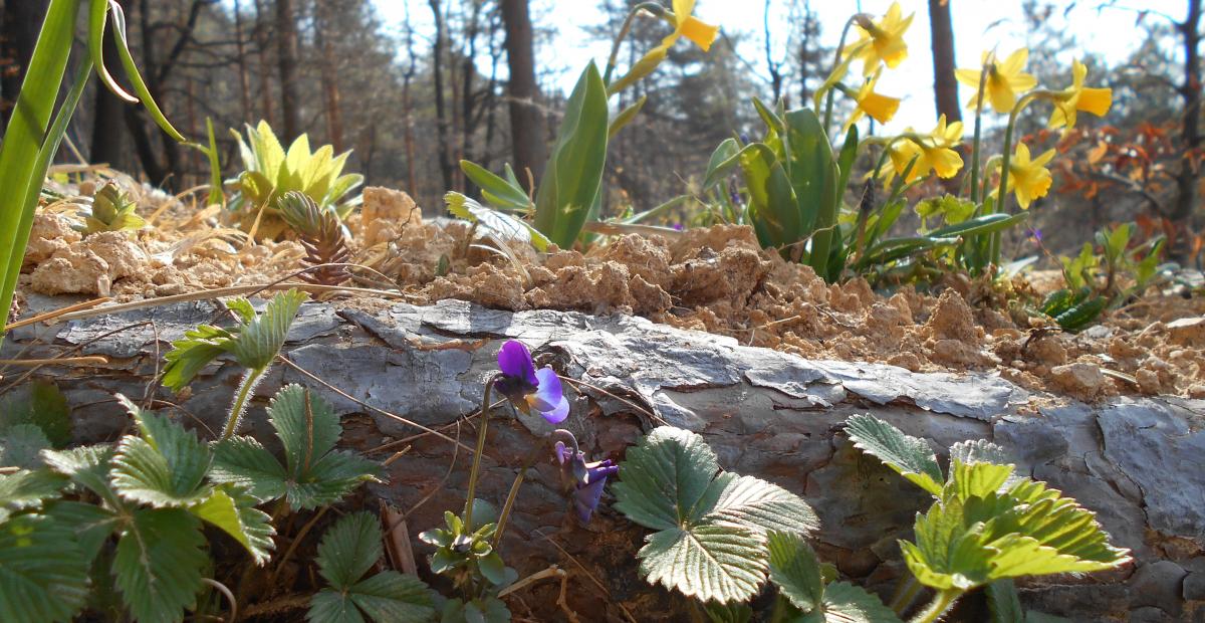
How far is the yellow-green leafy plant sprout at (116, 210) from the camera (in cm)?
54.0
